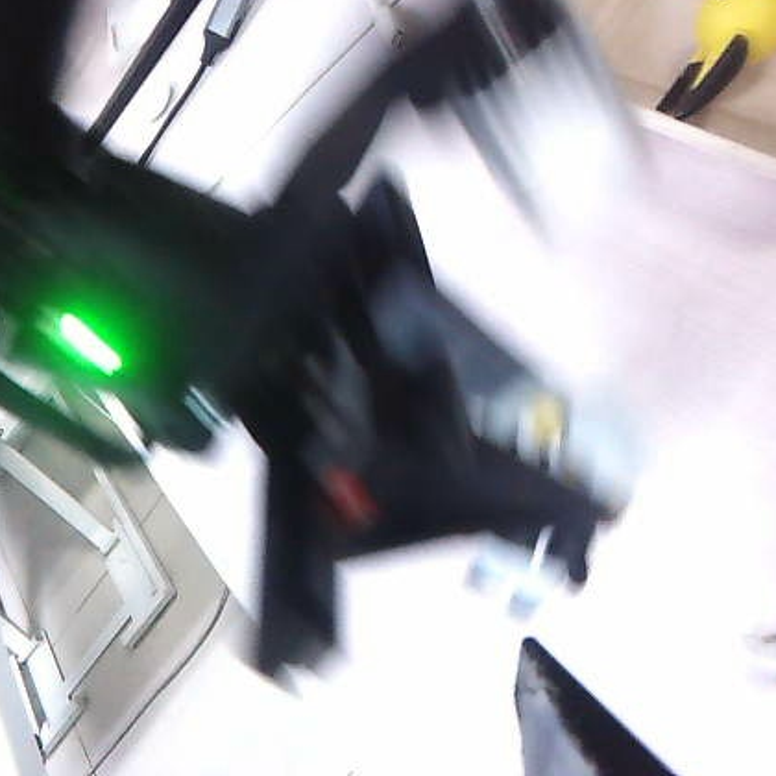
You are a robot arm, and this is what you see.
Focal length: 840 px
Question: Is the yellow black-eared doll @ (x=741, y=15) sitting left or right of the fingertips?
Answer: Easy: right.

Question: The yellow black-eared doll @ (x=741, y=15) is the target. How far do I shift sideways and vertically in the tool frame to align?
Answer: Move the gripper 16.2 cm to the right and 2.4 cm up.

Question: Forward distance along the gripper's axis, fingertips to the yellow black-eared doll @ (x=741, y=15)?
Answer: About 23.7 cm, forward only.

